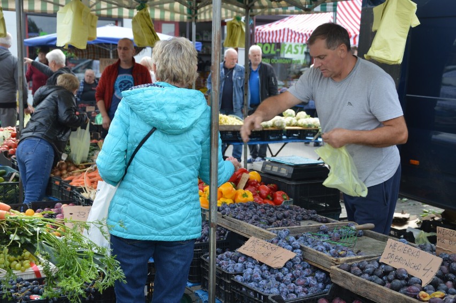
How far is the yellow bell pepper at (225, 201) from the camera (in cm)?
451.2
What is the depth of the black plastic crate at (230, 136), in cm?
781.1
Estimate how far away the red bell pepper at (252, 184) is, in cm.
497.7
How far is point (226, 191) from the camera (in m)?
4.64
